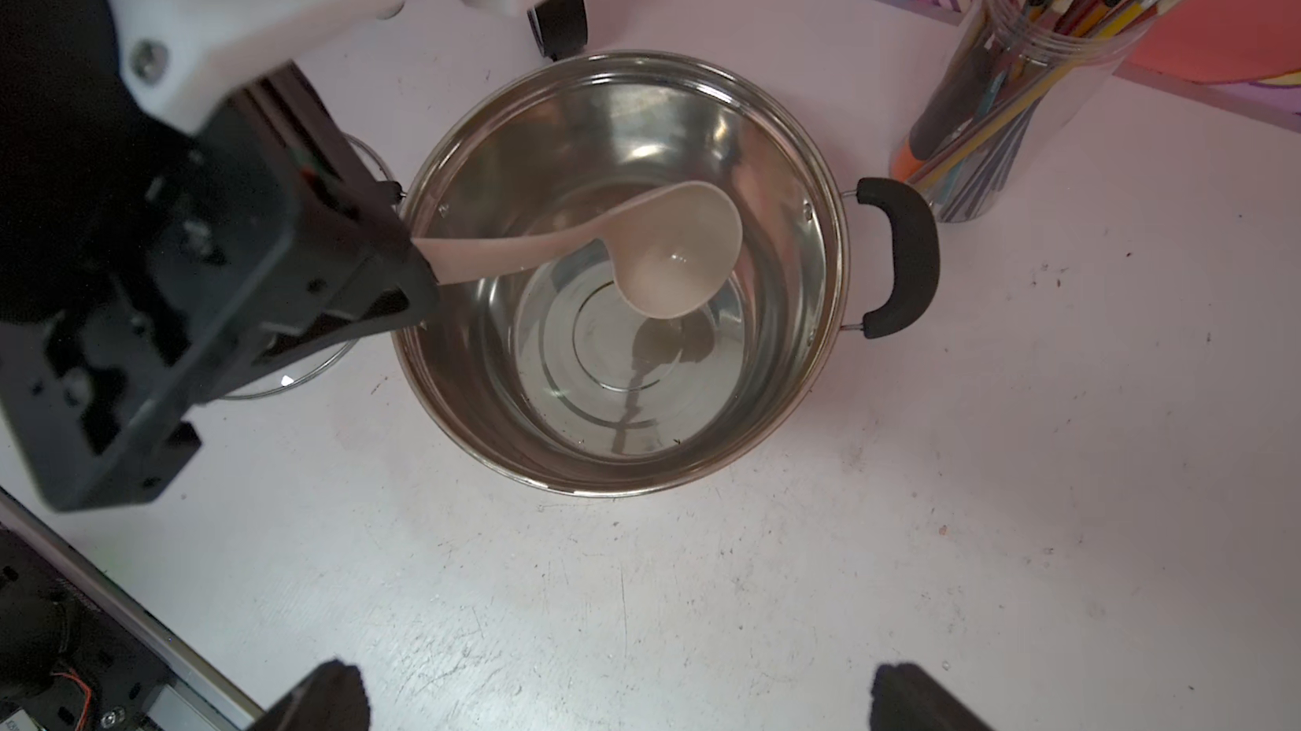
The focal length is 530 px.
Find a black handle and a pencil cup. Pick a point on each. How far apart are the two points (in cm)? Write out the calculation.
Black handle: pixel (913, 223), depth ≈ 28.0 cm
Pencil cup: pixel (1023, 75), depth ≈ 29.8 cm
Offset in the image plane ≈ 11.0 cm
Depth offset = 29.8 - 28.0 = 1.8 cm
Total distance = sqrt(offset in the image plane^2 + depth offset^2) = sqrt(11.0^2 + 1.8^2) = 11.1 cm
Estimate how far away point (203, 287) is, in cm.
8.3
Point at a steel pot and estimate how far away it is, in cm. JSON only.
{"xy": [598, 400], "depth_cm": 40.9}
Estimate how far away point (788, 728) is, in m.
0.337
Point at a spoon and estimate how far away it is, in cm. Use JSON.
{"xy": [671, 235], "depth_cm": 35.8}
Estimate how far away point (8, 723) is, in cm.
35.6
